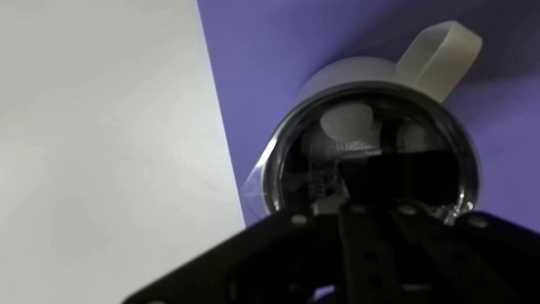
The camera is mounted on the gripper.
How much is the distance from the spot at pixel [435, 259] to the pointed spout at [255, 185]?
They're about 0.097 m apart.
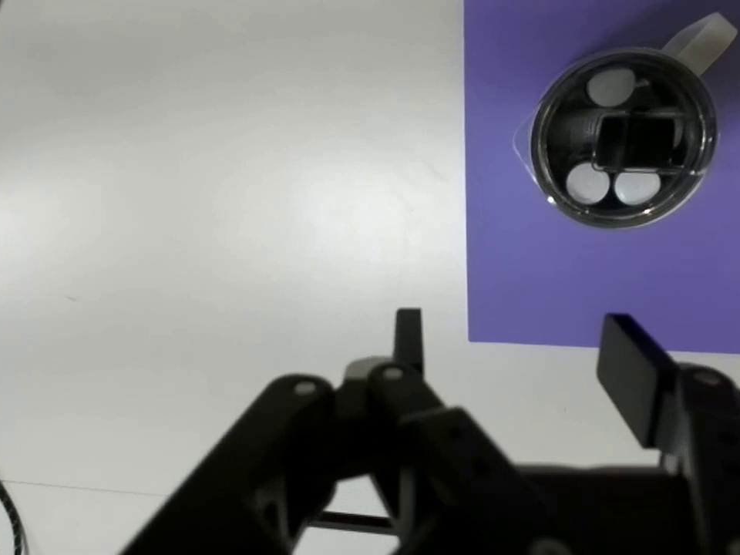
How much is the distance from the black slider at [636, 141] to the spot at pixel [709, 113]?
They're about 0.033 m apart.
